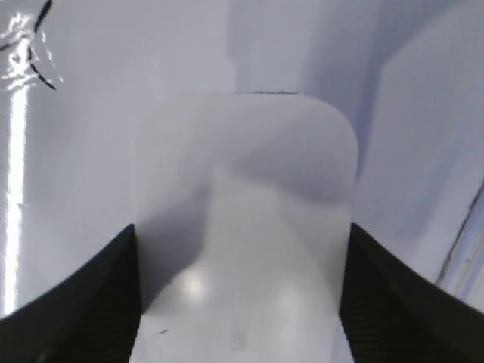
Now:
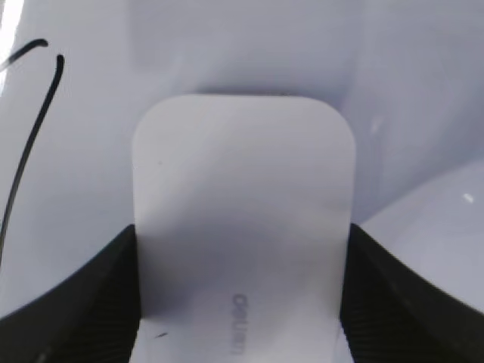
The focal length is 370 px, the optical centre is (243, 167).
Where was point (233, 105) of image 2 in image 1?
moved
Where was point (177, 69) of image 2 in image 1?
out of view
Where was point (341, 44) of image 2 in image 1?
out of view
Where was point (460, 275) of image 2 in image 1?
[219, 57]
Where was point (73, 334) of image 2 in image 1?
on the gripper
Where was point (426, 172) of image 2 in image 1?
out of view
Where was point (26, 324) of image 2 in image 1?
on the gripper
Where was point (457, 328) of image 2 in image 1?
on the gripper
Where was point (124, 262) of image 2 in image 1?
on the gripper
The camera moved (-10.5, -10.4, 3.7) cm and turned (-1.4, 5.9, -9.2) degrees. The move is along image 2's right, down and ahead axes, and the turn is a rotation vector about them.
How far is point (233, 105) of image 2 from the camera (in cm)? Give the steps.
Match in image 1: it moved, so can't triangulate
Estimated depth ~ 9.8 cm
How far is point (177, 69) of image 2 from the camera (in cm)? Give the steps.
Match in image 1: out of view, so can't triangulate
Estimated depth ~ 11.9 cm
